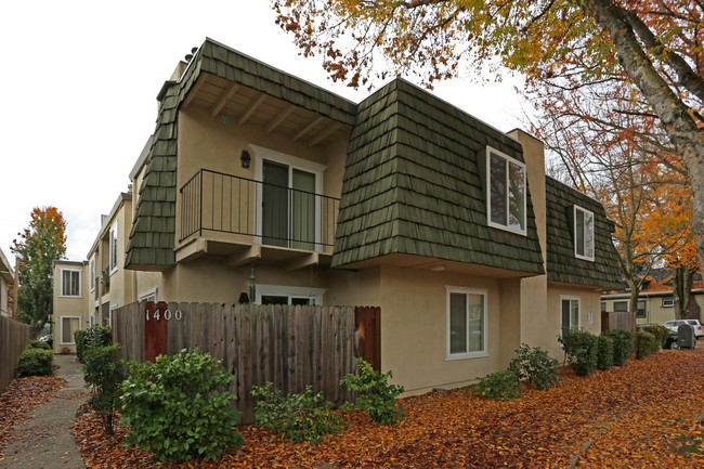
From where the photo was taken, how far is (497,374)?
29.0 feet

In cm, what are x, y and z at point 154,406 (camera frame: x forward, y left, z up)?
(460, 208, -181)

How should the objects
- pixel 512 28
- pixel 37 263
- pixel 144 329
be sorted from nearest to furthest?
pixel 144 329, pixel 512 28, pixel 37 263

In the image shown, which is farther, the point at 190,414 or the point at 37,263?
the point at 37,263

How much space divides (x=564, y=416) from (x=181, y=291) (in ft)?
22.7

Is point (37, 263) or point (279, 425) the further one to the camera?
point (37, 263)

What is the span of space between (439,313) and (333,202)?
340 centimetres

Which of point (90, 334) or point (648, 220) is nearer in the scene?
point (90, 334)

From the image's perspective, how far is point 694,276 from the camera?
112 feet

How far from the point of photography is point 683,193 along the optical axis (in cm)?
1819

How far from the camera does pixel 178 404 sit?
454cm

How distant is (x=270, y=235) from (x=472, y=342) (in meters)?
5.32

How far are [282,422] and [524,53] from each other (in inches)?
317

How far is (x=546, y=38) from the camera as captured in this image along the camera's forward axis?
30.8ft

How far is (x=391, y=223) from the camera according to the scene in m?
7.51

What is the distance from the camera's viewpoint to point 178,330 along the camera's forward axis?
18.7 ft

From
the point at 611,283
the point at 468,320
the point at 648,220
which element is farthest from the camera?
the point at 648,220

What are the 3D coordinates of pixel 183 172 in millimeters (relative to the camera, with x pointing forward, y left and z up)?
(8328, 3211, 1177)

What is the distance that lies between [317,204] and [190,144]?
3.03m

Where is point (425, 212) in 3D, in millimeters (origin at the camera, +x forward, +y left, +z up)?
(8008, -1340, 397)

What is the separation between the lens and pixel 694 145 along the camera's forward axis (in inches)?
218

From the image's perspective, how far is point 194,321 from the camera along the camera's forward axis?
19.2ft

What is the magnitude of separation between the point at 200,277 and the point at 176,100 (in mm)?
3595
